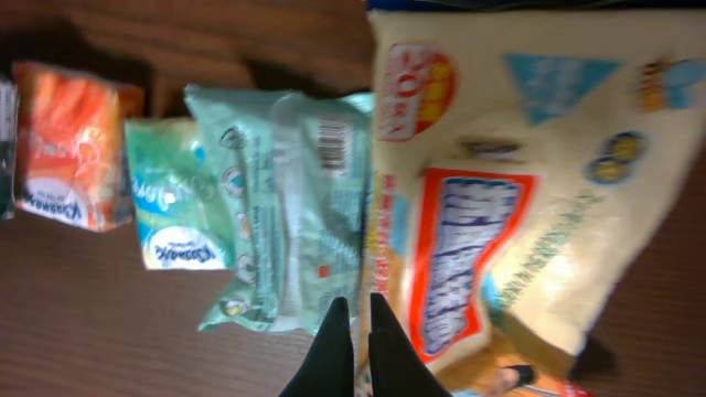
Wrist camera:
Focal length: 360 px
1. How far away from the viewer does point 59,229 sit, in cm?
About 20.8 cm.
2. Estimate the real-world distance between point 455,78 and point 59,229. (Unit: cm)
About 23.1 cm.
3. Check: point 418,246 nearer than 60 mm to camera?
No.
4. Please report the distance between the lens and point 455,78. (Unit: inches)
About 5.0 in.
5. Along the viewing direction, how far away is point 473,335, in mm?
About 160 mm.
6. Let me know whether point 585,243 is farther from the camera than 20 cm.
No.
